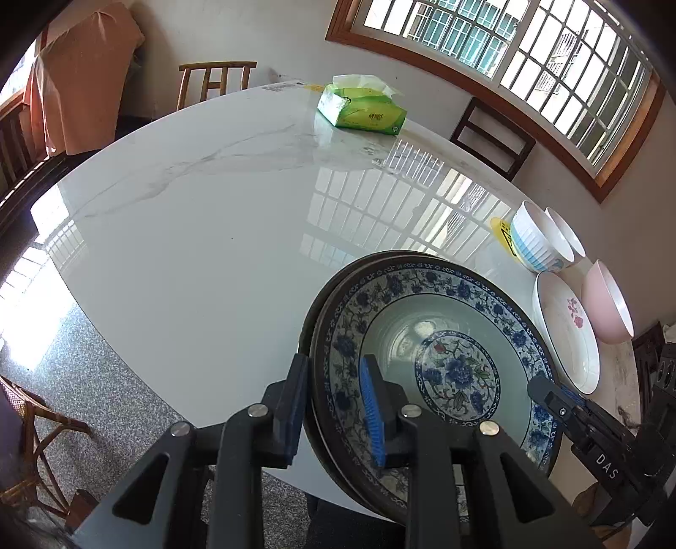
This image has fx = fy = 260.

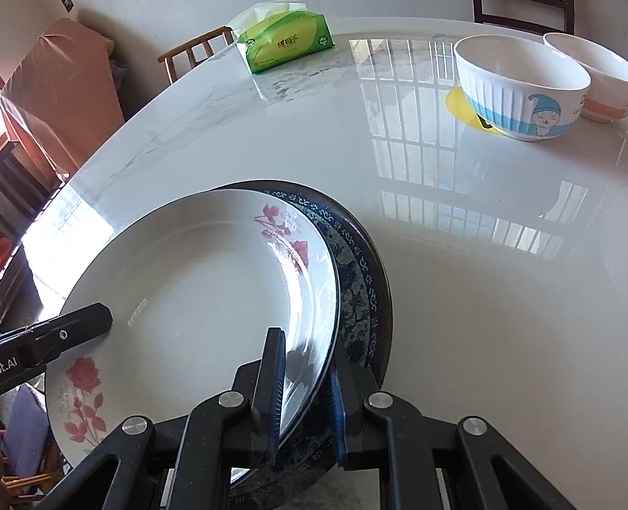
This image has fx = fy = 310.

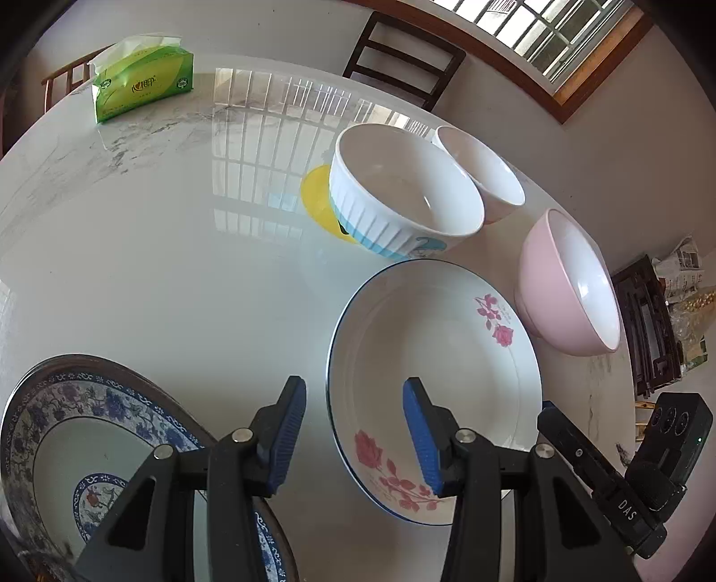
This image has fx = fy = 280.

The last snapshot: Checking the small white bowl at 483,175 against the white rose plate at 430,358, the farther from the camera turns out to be the small white bowl.
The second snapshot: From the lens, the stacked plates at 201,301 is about 174 millimeters away.
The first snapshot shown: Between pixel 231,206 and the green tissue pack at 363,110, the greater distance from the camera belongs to the green tissue pack at 363,110.
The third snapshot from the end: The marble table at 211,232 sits 188 millimeters from the camera.
